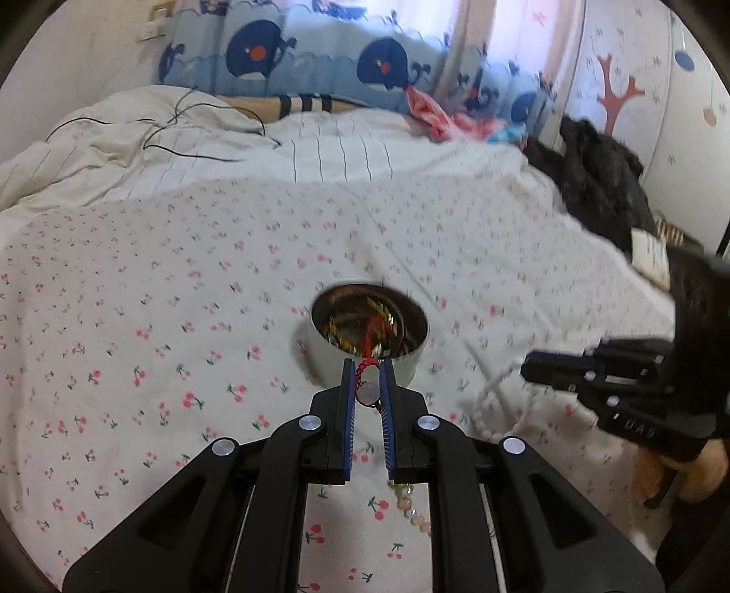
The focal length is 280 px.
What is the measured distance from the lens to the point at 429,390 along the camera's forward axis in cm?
22.2

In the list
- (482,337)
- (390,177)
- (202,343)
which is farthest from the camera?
(390,177)

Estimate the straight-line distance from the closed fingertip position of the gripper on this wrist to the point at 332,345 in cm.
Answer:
6.2

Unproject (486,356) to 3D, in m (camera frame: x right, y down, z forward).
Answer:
(0.115, 0.055, 0.241)

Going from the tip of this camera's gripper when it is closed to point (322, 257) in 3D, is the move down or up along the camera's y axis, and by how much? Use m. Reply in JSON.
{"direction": "up", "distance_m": 0.083}

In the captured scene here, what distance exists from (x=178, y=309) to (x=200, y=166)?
409mm

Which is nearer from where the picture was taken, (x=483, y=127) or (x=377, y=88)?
(x=377, y=88)

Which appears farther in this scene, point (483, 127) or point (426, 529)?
point (483, 127)

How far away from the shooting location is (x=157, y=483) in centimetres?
12.0

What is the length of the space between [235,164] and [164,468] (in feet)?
1.75

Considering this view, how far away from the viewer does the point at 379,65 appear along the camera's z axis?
0.77m

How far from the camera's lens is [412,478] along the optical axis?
0.07m

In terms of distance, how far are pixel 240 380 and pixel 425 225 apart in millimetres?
361

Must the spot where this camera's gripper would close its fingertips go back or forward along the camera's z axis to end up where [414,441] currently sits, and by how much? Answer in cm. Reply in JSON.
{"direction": "back", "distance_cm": 5.6}

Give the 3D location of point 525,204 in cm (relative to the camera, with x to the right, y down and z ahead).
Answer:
(42.2, -24.1, 61.5)

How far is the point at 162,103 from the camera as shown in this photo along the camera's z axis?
0.52m

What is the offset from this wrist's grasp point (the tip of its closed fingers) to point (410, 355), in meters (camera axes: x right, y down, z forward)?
(0.034, 0.006, 0.065)

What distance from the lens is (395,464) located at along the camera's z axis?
6.7cm

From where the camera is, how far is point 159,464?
13.0 cm

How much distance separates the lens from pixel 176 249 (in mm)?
287

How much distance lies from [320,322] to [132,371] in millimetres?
170

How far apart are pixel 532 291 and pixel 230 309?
14.56 inches

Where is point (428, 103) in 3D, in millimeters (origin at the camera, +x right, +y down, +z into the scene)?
(231, -688, 808)

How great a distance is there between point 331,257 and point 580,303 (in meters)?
0.39

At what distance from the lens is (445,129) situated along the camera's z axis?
2.542 feet

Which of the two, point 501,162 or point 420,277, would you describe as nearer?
point 420,277

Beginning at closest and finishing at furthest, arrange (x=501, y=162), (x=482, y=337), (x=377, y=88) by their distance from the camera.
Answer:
1. (x=482, y=337)
2. (x=501, y=162)
3. (x=377, y=88)
